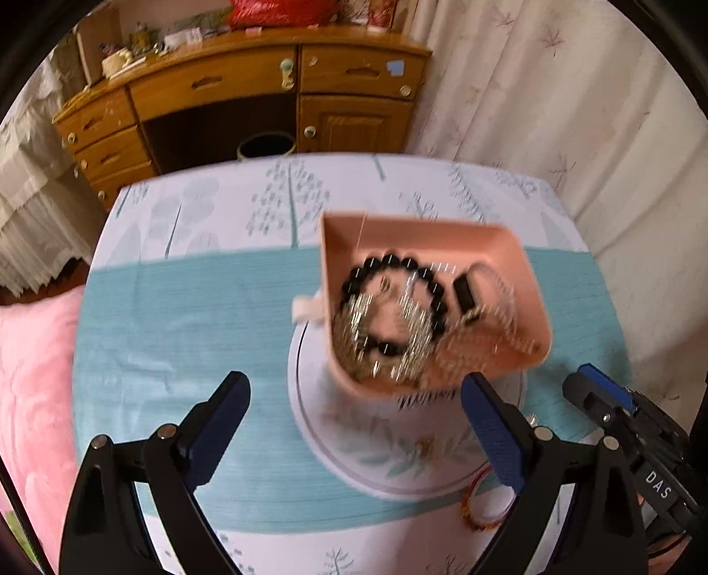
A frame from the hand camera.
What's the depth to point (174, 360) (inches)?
Around 6.9 inches.
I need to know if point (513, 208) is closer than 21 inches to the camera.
Yes.
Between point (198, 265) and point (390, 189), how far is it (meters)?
Around 0.209 meters.
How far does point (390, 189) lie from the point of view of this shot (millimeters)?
Around 284 millimeters.
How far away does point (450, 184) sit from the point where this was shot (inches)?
Around 12.0 inches.
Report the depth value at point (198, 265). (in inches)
Around 8.5 inches.
